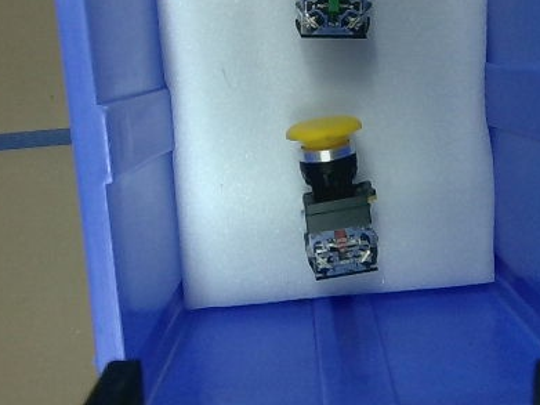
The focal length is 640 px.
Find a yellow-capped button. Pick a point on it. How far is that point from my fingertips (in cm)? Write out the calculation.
Where the fingertips would meet: at (343, 372), depth ≈ 16.0 cm
Yellow-capped button: at (322, 133), depth ≈ 31.6 cm
Ahead = object depth − fingertip depth = 31.6 − 16.0 = 15.6 cm
Right of the fingertips ≈ 0.2 cm
Down from the fingertips ≈ -6.2 cm
Straight-line distance = √(ahead² + right² + down²) = √(15.6² + 0.2² + (-6.2)²) = 16.8 cm
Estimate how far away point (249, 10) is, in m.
0.337
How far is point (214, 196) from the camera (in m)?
0.349
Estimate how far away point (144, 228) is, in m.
0.286
